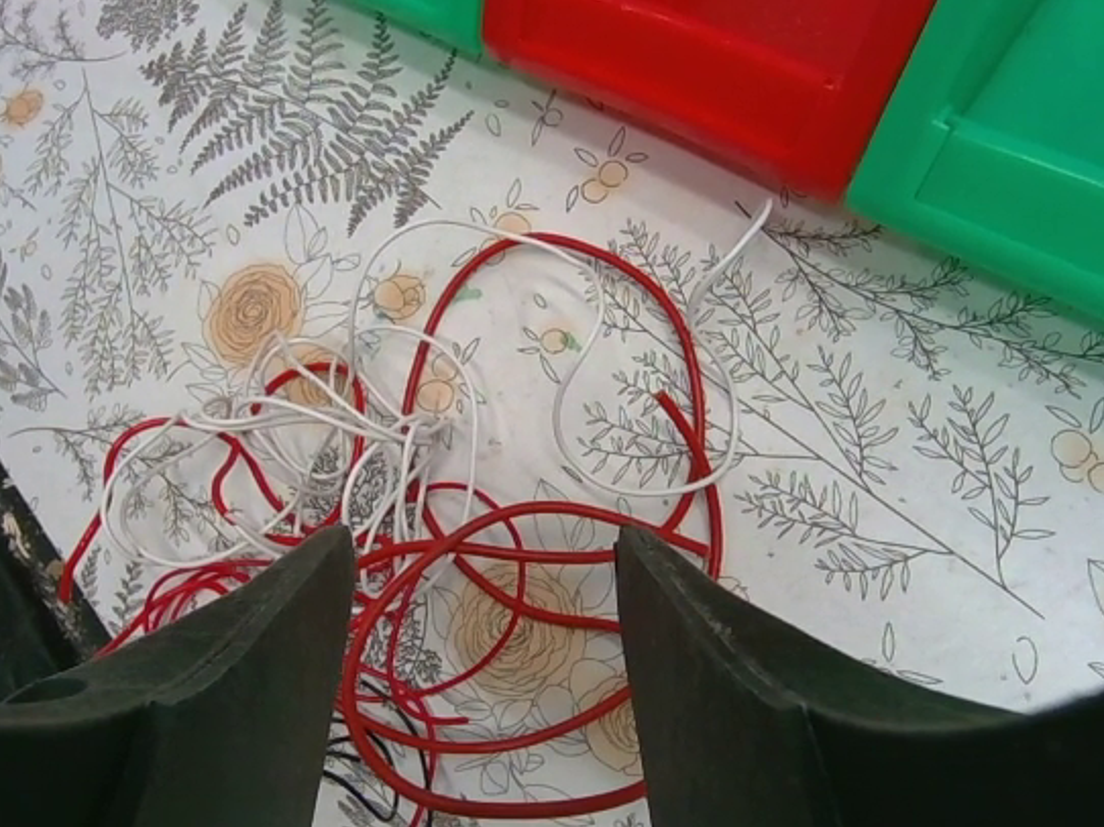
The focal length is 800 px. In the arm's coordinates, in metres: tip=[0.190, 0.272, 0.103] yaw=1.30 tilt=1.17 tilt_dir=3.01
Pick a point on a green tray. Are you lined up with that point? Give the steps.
Green tray: at (1003, 159)
Going straight down, the gripper lands at: (581, 591)
Gap right in the picture ≈ 0.110 m
Gap up in the picture ≈ 0.089 m
Picture right, in the arm's axes = (cos(yaw), sin(yaw)) = (cos(1.30), sin(1.30)) = (0.267, 0.964)
Picture up, in the arm's axes = (-sin(yaw), cos(yaw)) = (-0.964, 0.267)
Move = gap right × picture right + gap up × picture up = 0.110 × (0.267, 0.964) + 0.089 × (-0.964, 0.267) = (-0.056, 0.130) m
Goal = tip + move = (0.190, 0.272) + (-0.056, 0.130) = (0.134, 0.402) m
Length of the move = √((-0.056)² + 0.130²) = 0.142 m
Lined up (within 0.02 m)? 0.142 ≥ 0.02, so no
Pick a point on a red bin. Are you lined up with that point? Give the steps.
Red bin: at (762, 53)
Going straight down, the gripper lands at: (581, 591)
Gap right in the picture ≈ 0.061 m
Gap up in the picture ≈ 0.127 m
Picture right, in the arm's axes = (cos(yaw), sin(yaw)) = (cos(1.30), sin(1.30)) = (0.267, 0.964)
Picture up, in the arm's axes = (-sin(yaw), cos(yaw)) = (-0.964, 0.267)
Move = gap right × picture right + gap up × picture up = 0.061 × (0.267, 0.964) + 0.127 × (-0.964, 0.267) = (-0.106, 0.093) m
Goal = tip + move = (0.190, 0.272) + (-0.106, 0.093) = (0.084, 0.365) m
Length of the move = √((-0.106)² + 0.093²) = 0.141 m
Lined up (within 0.02 m)? 0.141 ≥ 0.02, so no
